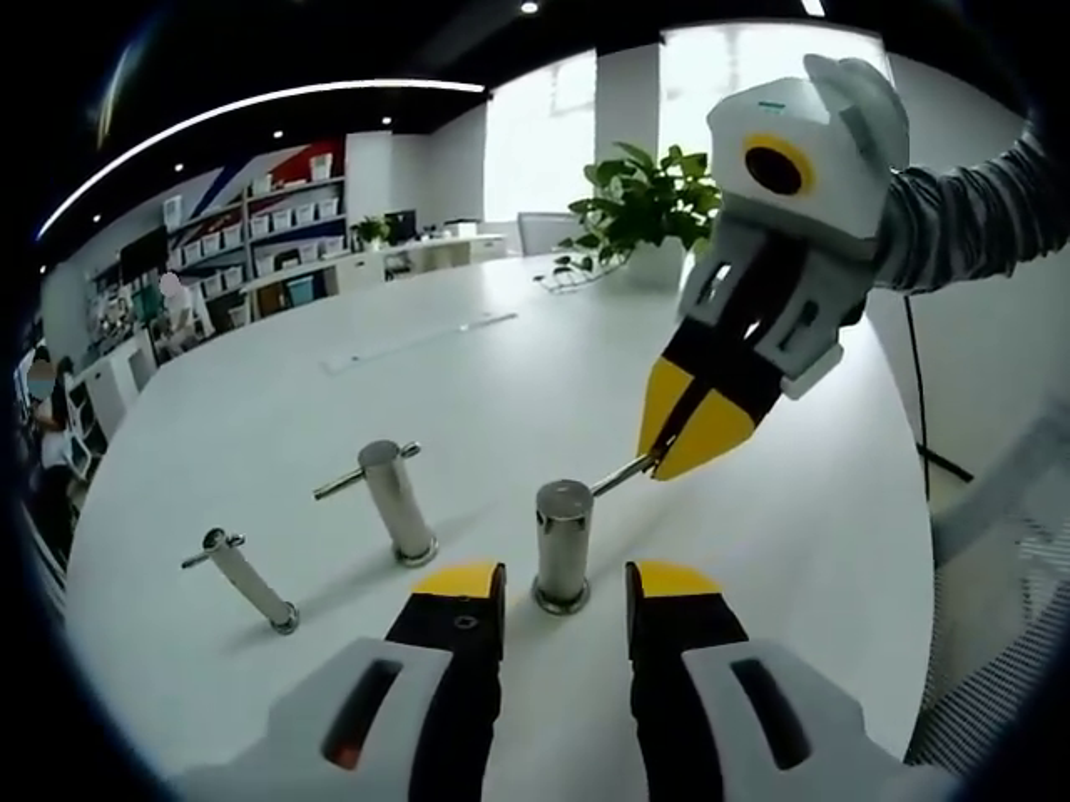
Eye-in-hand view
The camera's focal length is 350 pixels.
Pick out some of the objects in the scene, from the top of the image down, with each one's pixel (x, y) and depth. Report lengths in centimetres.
1. white storage bin: [320, 166]; 320.0 cm
2. white storage bin: [326, 208]; 355.2 cm
3. green potted plant: [644, 213]; 65.8 cm
4. white storage bin: [305, 214]; 333.3 cm
5. white storage bin: [281, 219]; 309.7 cm
6. green potted plant: [370, 233]; 260.7 cm
7. metal cylinder: [382, 465]; 12.7 cm
8. metal cylinder: [564, 507]; 11.4 cm

